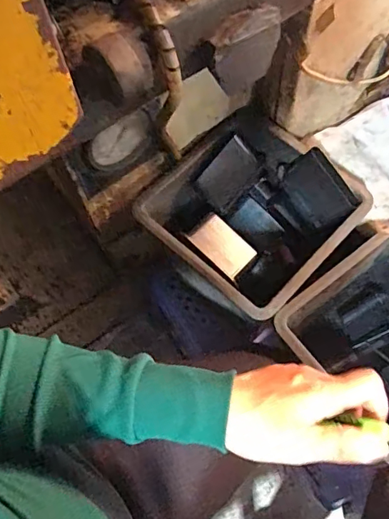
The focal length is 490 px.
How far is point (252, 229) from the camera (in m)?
0.703
